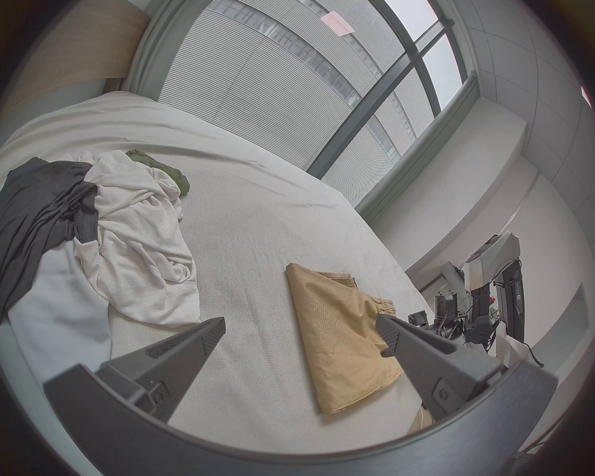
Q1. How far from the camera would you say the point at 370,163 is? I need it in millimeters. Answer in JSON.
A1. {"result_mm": 1470}

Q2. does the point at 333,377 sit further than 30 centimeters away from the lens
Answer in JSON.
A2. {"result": false}

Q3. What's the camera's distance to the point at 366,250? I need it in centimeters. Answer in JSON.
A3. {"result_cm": 71.3}

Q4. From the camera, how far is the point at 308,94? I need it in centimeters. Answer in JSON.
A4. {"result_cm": 94.1}

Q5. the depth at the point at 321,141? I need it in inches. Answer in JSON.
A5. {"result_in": 50.0}

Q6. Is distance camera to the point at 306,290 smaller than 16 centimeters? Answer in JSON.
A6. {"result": false}

